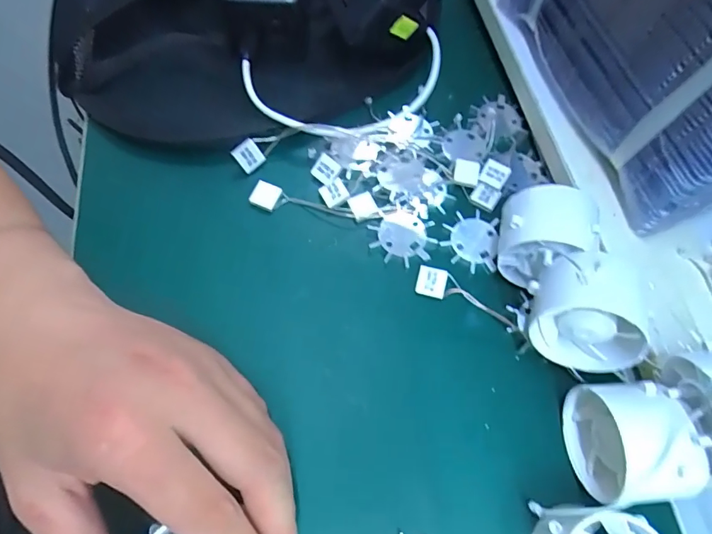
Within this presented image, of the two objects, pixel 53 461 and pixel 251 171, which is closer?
pixel 53 461

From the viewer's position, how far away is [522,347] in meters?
0.250

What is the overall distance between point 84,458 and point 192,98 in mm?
226

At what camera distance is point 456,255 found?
0.268 meters

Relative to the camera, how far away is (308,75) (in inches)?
12.75

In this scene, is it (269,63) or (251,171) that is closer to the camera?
(251,171)

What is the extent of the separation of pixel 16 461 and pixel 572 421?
9.70 inches

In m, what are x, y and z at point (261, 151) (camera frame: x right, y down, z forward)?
(-0.059, -0.072, 0.285)

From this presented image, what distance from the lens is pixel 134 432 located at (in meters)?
0.158

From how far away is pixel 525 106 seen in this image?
0.303 meters

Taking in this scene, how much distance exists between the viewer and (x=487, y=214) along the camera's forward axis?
11.03 inches

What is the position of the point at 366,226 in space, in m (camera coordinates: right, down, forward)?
(0.006, -0.025, 0.276)

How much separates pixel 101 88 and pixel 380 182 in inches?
7.98

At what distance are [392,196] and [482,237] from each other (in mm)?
60

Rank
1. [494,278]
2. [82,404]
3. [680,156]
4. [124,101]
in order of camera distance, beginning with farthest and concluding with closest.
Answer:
[124,101], [494,278], [680,156], [82,404]

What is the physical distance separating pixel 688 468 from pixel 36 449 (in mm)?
255

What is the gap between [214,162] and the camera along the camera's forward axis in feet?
0.934

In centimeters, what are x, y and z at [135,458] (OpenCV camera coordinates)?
(-7.5, 6.6, 15.6)

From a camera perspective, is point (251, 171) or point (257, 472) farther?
point (251, 171)

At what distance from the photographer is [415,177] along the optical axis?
0.283m

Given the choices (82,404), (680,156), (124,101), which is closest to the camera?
(82,404)

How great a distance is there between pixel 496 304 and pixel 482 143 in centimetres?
10.9

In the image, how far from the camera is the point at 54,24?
1.080 ft
